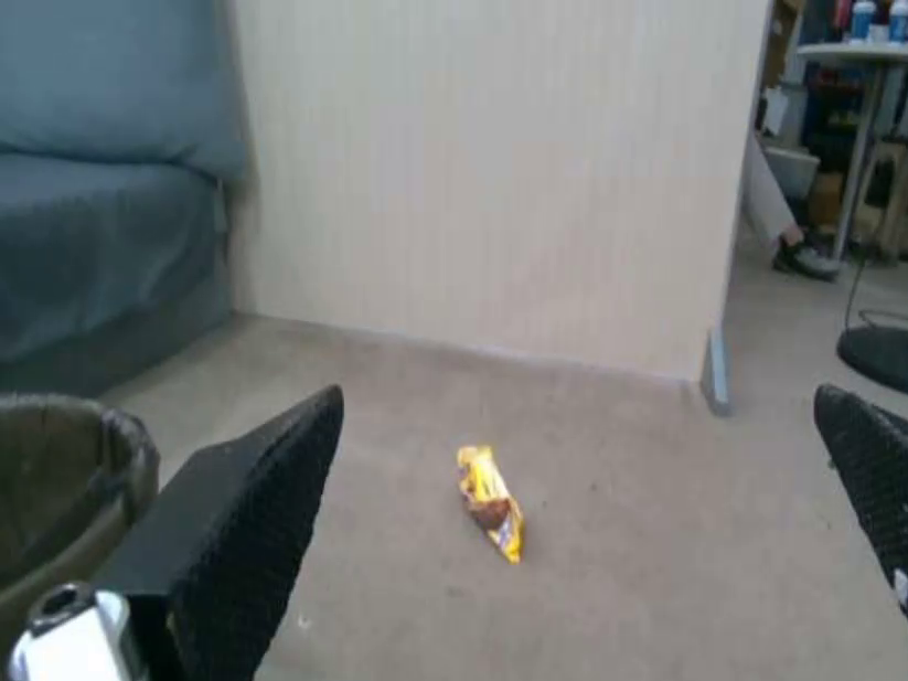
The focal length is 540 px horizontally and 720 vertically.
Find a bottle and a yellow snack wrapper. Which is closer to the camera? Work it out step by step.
Bottle: pixel (903, 36), depth ≈ 229.4 cm
Yellow snack wrapper: pixel (494, 509), depth ≈ 81.9 cm
Depths: 81.9 < 229.4
Answer: yellow snack wrapper
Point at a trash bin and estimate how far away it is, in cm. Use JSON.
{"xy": [78, 459], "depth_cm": 41.9}
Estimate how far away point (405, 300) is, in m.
1.400
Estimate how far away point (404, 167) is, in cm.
127.9
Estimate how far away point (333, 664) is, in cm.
60.8
